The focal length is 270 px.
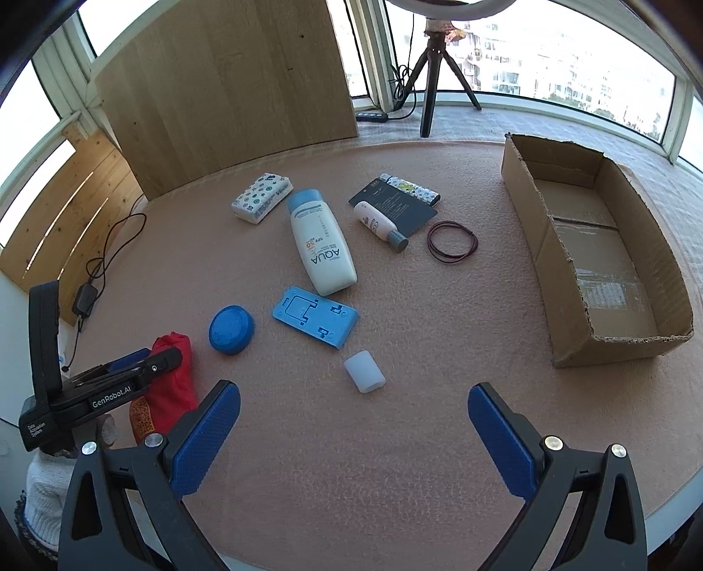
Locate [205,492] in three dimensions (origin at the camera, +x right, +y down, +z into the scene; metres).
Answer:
(-0.136, 0.174, 0.179)

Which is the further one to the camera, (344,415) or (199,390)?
(199,390)

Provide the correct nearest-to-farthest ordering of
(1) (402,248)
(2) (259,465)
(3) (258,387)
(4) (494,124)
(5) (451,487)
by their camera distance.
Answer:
(5) (451,487)
(2) (259,465)
(3) (258,387)
(1) (402,248)
(4) (494,124)

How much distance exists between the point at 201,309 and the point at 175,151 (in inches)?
16.16

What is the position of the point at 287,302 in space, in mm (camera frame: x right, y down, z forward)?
(-62, -2, 252)

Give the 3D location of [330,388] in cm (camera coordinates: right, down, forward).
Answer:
(-1.8, 6.7, 20.9)

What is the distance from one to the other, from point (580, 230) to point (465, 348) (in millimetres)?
210

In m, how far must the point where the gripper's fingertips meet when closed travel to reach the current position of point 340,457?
0.09

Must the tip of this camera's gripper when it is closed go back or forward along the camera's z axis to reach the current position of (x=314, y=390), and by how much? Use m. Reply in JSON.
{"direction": "forward", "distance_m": 0.081}

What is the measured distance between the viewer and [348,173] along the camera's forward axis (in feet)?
1.12

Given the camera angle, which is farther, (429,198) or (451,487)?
(429,198)

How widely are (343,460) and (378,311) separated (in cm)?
12.7

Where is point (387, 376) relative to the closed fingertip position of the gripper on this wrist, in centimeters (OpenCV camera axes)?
(2.5, 1.9, 7.5)

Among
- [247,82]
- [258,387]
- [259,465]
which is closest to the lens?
[259,465]

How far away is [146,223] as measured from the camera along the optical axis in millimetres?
451

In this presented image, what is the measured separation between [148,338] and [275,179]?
0.28m

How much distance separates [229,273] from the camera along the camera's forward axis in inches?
11.74

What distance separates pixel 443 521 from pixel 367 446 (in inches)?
3.30

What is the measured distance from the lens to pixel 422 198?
0.28m

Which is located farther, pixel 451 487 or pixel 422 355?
pixel 422 355

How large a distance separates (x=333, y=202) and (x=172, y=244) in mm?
281

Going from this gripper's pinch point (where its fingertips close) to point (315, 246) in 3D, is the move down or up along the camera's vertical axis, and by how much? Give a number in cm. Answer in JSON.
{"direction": "up", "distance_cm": 9.2}

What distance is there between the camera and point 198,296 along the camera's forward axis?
0.961 ft

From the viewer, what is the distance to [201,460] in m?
0.07

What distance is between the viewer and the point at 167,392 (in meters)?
0.19

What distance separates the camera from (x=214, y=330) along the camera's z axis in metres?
0.25

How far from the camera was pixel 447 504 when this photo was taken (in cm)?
14.6
